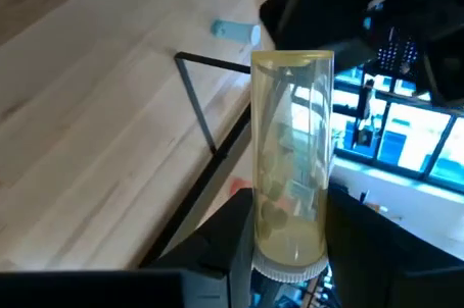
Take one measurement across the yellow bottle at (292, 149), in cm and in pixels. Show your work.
Actual size ≈ 6.8 cm
Edge pixels: (292, 51), (292, 283)
Size in pixels = 283 - 51 = 232 px
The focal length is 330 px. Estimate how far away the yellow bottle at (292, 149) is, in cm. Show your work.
Distance = focal length · actual size / size in pixels = 330 · 6.8 / 232 = 9.7 cm
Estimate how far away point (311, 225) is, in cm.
9.9
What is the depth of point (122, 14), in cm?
30.9
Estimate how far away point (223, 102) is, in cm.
53.2
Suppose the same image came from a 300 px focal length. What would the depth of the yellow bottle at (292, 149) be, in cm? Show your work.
Distance = focal length · actual size / size in pixels = 300 · 6.8 / 232 = 8.8 cm
